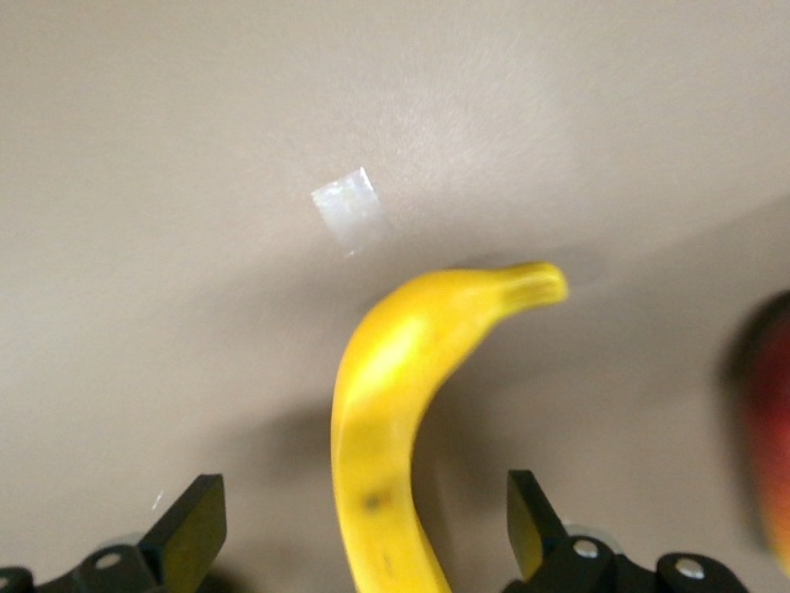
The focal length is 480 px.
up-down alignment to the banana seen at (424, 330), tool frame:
up 5.1 centimeters
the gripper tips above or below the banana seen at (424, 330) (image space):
below
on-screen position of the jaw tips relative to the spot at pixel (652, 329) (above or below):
below
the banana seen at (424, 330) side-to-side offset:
right 1.9 centimeters
